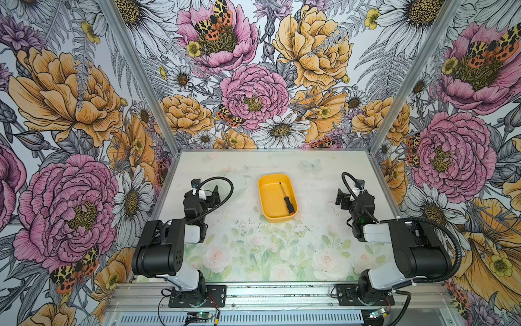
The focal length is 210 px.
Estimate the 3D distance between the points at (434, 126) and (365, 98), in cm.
32.5
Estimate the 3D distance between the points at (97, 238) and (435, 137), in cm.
129.6
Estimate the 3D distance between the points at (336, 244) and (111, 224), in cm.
88.2
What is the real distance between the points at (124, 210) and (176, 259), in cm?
50.8
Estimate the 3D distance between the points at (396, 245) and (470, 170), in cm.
44.1
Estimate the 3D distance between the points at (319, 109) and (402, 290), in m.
0.824
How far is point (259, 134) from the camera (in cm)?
119.2
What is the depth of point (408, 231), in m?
0.497
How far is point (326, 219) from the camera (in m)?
0.966
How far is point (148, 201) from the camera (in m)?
0.991
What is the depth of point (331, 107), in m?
1.060
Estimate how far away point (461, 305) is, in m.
0.719
